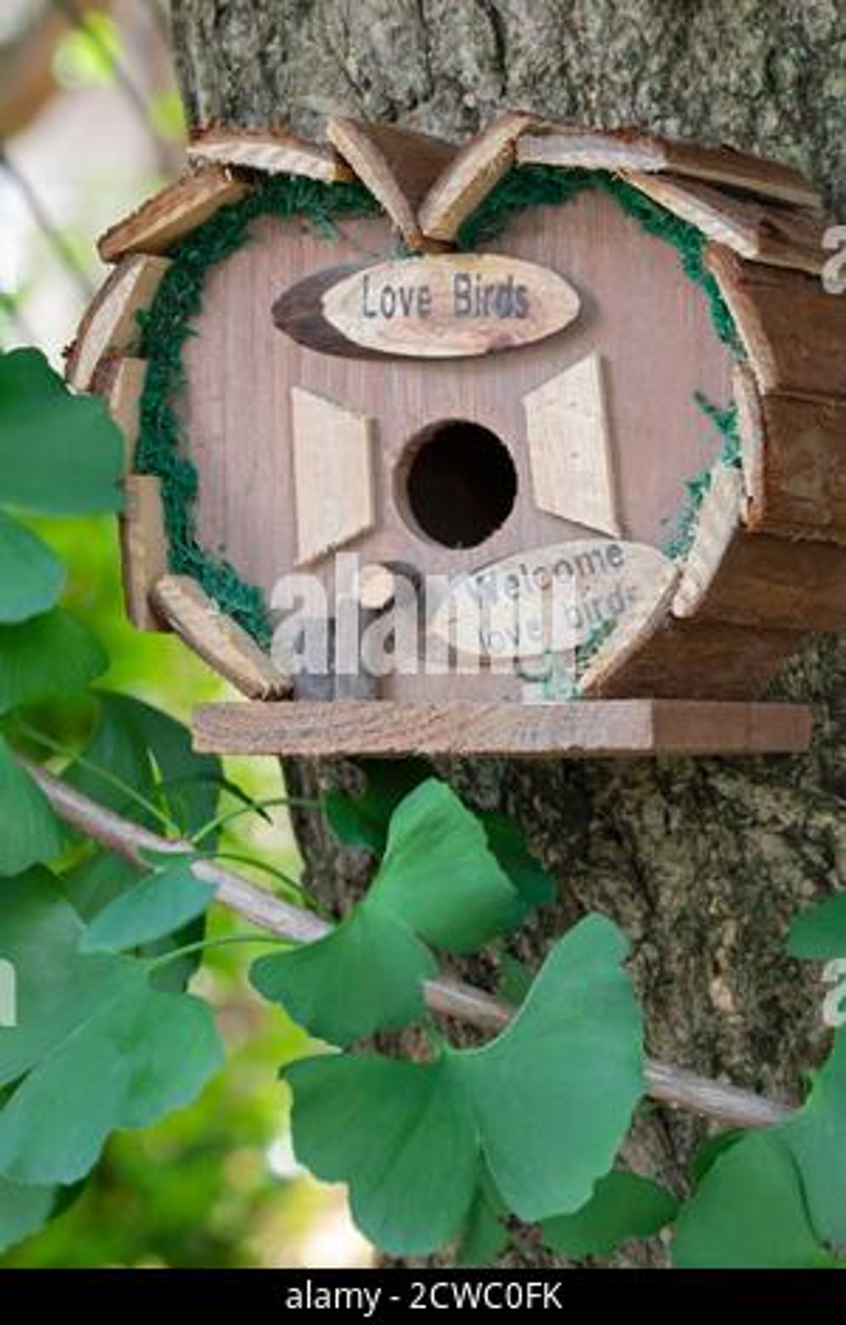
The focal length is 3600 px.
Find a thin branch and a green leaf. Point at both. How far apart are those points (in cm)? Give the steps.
Thin branch: pixel (438, 993), depth ≈ 99.9 cm
Green leaf: pixel (483, 1106), depth ≈ 92.1 cm
Gap across the image ≈ 2.4 cm
Depth gap = 99.9 - 92.1 = 7.8 cm
Straight-line distance = sqrt(gap across the image^2 + depth gap^2) = sqrt(2.4^2 + 7.8^2) = 8.2 cm
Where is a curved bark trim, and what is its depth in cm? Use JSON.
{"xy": [269, 153], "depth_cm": 100.4}
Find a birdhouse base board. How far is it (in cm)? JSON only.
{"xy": [506, 728], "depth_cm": 96.5}
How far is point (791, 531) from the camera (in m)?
0.949
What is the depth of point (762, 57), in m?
1.044
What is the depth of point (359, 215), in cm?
102.2
